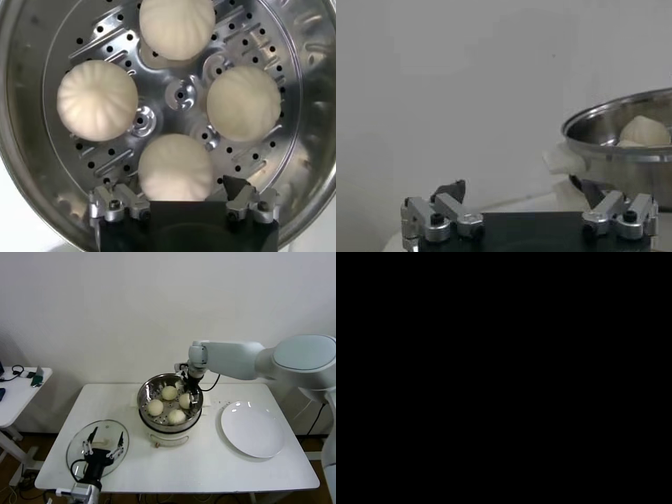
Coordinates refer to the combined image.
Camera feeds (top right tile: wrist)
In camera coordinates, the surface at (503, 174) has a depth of 72.6cm.
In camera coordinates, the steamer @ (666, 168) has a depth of 28.3cm.
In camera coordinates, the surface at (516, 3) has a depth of 64.5cm.
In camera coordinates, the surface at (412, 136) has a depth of 70.5cm.
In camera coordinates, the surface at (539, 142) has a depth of 71.0cm.
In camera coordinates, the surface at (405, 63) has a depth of 67.2cm.
